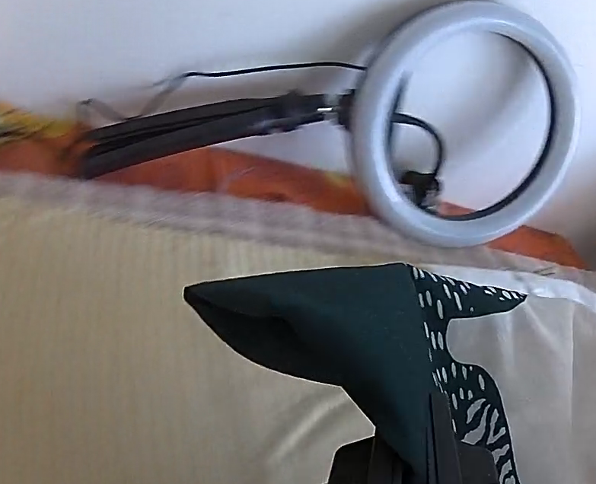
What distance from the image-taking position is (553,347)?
0.17 meters

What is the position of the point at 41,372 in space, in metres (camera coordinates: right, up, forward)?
(-0.141, -0.063, 0.217)

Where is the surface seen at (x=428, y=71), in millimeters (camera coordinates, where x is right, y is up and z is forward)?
(114, 162, 407)

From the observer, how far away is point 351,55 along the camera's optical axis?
0.40 m

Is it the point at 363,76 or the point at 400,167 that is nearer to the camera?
the point at 363,76

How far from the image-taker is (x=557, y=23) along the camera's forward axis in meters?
0.39

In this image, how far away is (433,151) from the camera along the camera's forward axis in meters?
0.46

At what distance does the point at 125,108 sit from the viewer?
0.38m

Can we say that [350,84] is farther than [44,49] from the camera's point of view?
Yes

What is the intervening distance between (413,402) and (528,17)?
1.362 ft

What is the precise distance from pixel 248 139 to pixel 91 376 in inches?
10.28

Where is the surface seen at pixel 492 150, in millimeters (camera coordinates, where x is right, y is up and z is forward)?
(215, 108, 490)

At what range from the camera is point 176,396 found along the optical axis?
23.9cm

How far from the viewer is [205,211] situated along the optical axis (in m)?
0.36

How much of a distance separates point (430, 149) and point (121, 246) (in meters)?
0.31

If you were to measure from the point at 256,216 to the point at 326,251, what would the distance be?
2.50 inches

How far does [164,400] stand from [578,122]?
46.1 cm

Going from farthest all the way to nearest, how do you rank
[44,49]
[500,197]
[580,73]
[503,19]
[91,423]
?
[500,197] > [580,73] > [503,19] > [44,49] > [91,423]

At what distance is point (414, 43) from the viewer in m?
0.36

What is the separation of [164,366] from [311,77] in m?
0.27

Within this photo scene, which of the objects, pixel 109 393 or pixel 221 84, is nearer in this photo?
pixel 109 393

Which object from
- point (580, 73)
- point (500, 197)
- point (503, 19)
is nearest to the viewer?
point (503, 19)

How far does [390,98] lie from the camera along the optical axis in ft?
1.25
